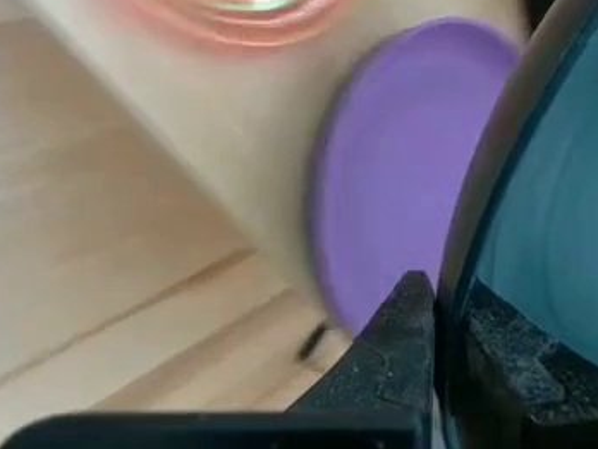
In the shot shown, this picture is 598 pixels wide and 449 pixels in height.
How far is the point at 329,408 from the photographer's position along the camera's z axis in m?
0.059

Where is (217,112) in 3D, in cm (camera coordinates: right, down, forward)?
(-3.5, -5.0, 25.6)

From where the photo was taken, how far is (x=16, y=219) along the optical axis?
35.4 centimetres

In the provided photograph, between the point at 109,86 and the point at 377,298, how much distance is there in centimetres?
16.4

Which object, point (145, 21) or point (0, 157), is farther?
point (0, 157)

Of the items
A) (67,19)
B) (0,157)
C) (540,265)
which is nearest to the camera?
(540,265)

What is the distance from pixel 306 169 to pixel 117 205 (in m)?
0.156

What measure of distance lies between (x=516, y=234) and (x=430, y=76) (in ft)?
0.705

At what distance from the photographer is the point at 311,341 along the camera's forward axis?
18.97 inches

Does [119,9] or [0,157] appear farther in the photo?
[0,157]

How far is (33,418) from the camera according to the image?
1.214 feet

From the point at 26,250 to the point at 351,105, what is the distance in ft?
0.725

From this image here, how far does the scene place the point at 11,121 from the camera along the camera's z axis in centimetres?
34.6

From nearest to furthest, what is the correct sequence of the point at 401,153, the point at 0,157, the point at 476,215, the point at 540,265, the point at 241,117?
the point at 476,215
the point at 540,265
the point at 241,117
the point at 401,153
the point at 0,157

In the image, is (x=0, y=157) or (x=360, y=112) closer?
(x=360, y=112)

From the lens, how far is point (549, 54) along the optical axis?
3.01 inches

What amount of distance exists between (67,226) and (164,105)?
160 mm

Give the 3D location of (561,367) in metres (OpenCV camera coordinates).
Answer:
(0.032, 0.017, 0.064)

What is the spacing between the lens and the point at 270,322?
0.458 m

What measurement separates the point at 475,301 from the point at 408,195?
22.9cm

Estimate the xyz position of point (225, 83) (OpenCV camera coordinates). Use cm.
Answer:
(-3.2, -6.4, 25.7)

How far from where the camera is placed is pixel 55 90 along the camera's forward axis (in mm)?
357

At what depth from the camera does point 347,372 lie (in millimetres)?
67
